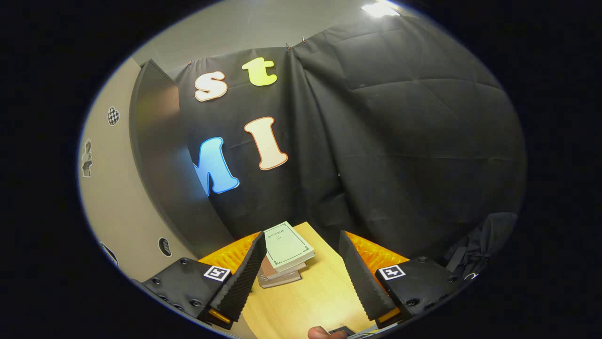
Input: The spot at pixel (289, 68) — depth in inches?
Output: 30.5in.
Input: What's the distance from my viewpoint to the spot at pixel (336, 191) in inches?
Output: 33.6in.
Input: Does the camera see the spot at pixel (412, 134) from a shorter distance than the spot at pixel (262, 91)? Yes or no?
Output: Yes.
